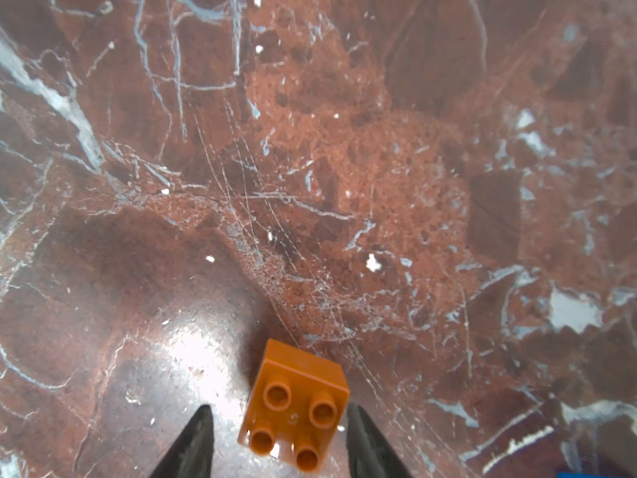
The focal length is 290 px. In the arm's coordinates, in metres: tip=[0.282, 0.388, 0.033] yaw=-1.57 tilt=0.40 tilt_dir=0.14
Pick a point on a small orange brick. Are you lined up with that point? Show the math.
Small orange brick: at (301, 376)
Where the gripper would land: (280, 414)
Error right in the image ≈ 0.007 m
Error up in the image ≈ 0.012 m
Image right, in the arm's axes = (cos(yaw), sin(yaw)) = (cos(-1.57), sin(-1.57)) = (0.001, -1.000)
Image up, in the arm's axes = (-sin(yaw), cos(yaw)) = (1.000, 0.001)
Move = error right × image right + error up × image up = 0.007 × (0.001, -1.000) + 0.012 × (1.000, 0.001) = (0.012, -0.007) m
New position = tip + move = (0.282, 0.388) + (0.012, -0.007) = (0.294, 0.381) m
Length of the move = √(0.012² + (-0.007)²) = 0.014 m
Lined up (within 0.02 m)? 0.014 < 0.02, so yes
